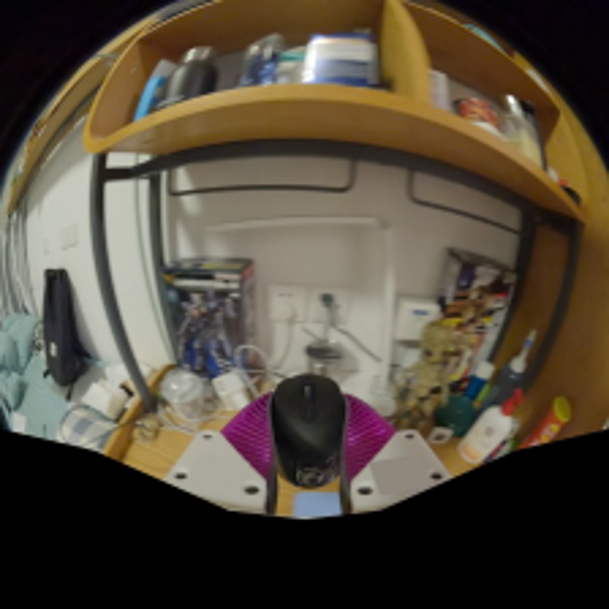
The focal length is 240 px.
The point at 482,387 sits 44.8 cm from the camera.
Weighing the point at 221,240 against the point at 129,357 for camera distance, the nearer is the point at 129,357.
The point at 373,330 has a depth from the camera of 54.1 cm.
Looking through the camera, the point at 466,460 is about 32.9 cm away.
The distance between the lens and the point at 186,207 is 45.5 cm.
